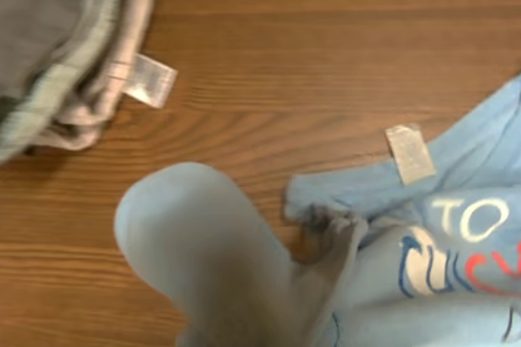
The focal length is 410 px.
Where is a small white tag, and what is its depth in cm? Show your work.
Location: (406, 140)
Opposite edges: (400, 125), (420, 179)
Span in the image = sqrt((420 - 400)^2 + (179 - 125)^2) = 58 px
True span: about 4.7 cm
Depth = focal length * true span / span in the image = 410 * 4.7 / 58 = 33.2 cm
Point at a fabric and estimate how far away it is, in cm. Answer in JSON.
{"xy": [481, 338], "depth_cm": 29.8}
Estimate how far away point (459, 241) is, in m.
0.315
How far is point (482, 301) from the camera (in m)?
0.302
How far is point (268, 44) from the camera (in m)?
0.349
